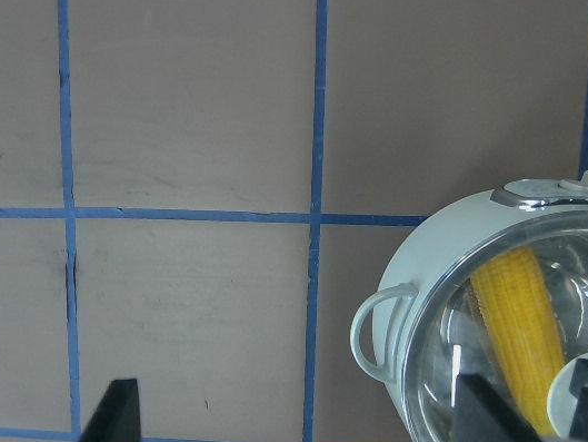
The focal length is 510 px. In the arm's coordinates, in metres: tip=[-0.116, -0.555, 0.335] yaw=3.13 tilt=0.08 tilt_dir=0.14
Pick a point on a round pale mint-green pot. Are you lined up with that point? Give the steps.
Round pale mint-green pot: pixel (425, 259)
Spot straight below the gripper: (293, 222)
Gap right in the image ≈ 0.098 m
Gap up in the image ≈ -0.012 m
Image right, in the arm's axes = (cos(yaw), sin(yaw)) = (cos(3.13), sin(3.13)) = (-1.000, 0.012)
Image up, in the arm's axes = (-sin(yaw), cos(yaw)) = (-0.012, -1.000)
Move = gap right · image right + gap up · image up = 0.098 · (-1.000, 0.012) + (-0.012) · (-0.012, -1.000) = (-0.098, 0.013) m
Target = tip + move = (-0.116, -0.555) + (-0.098, 0.013) = (-0.214, -0.542) m
Distance to move = √((-0.098)² + 0.013²) = 0.099 m
Lined up (within 0.02 m)? 0.099 ≥ 0.02, so no
